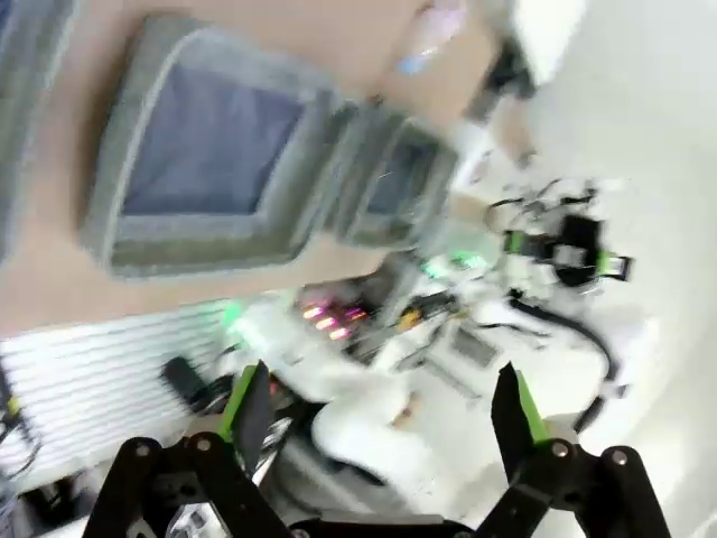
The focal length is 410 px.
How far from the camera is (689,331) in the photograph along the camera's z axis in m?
2.602

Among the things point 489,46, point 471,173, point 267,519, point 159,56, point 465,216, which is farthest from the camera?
point 465,216

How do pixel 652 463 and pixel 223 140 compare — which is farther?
pixel 652 463

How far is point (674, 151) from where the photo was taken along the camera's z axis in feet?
8.303

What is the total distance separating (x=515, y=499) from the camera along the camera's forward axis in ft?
0.258

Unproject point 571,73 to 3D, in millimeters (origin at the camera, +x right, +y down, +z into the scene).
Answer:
(1760, -1699, 2852)

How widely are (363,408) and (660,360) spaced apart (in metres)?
3.225

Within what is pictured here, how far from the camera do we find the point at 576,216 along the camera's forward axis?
45.9 centimetres

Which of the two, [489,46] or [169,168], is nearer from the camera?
[169,168]

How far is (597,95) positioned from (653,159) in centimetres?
70.6

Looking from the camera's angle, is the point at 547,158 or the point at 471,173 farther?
the point at 547,158

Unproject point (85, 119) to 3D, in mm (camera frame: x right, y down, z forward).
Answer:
(-235, -131, 270)

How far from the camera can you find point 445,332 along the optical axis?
2.960 metres

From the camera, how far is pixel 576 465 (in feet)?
0.288

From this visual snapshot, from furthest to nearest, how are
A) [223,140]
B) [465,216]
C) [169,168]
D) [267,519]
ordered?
1. [465,216]
2. [223,140]
3. [169,168]
4. [267,519]

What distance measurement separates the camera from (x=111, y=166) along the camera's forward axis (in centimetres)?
27.3

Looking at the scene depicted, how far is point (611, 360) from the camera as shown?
52.5 cm

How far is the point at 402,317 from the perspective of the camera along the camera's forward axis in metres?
2.007

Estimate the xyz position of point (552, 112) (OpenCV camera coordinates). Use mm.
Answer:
(1605, -1373, 3031)

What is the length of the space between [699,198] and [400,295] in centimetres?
273.2

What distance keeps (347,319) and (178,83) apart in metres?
2.239

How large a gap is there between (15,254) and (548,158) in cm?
356.7

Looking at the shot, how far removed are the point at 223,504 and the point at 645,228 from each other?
11.778 feet
